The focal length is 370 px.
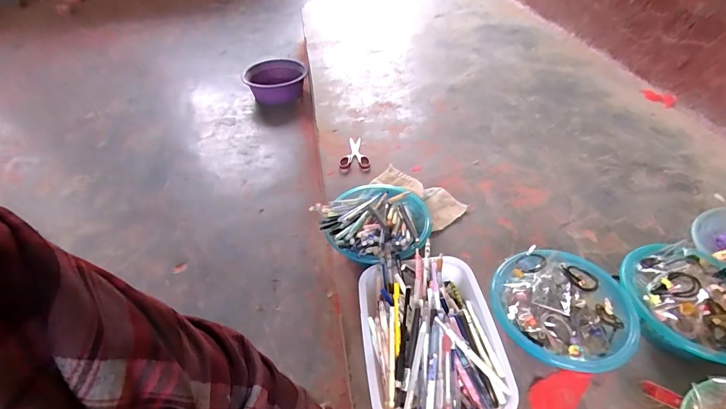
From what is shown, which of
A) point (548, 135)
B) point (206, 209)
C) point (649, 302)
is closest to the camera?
point (649, 302)

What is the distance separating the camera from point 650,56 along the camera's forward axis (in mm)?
1307

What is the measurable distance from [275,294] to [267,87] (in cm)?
99.4

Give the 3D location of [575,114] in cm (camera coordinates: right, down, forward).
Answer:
(67.8, -28.7, 118.2)

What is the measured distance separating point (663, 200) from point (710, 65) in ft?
1.75

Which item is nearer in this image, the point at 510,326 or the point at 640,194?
the point at 510,326

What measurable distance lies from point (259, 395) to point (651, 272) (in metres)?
0.69

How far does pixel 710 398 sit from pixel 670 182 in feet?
2.02

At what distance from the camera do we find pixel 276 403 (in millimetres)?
362

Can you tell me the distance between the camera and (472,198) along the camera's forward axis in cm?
92.1

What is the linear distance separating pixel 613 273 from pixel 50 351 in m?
0.85

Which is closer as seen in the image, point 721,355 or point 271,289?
point 721,355

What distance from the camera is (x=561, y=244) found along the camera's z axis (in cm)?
81.9

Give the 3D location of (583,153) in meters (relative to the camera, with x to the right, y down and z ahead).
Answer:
(0.614, -0.142, 1.035)

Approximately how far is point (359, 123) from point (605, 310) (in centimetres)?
84.5

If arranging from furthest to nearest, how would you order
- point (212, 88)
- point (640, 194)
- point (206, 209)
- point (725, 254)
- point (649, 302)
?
point (212, 88)
point (206, 209)
point (640, 194)
point (725, 254)
point (649, 302)

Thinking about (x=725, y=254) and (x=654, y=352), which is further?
(x=725, y=254)

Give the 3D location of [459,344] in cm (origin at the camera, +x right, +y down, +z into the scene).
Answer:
(14.2, 20.6, 54.8)

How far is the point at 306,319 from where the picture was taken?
92.9 cm

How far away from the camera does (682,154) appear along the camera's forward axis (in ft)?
3.46

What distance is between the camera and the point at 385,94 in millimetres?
1299

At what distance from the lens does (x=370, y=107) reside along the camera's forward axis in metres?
1.26

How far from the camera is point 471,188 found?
95.0 centimetres
